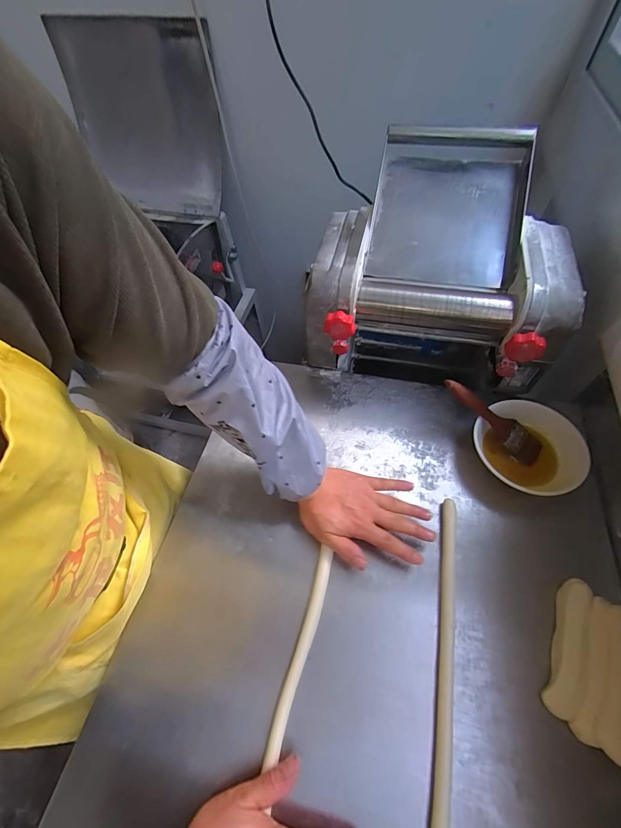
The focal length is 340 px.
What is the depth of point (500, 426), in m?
0.503
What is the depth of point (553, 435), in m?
0.482
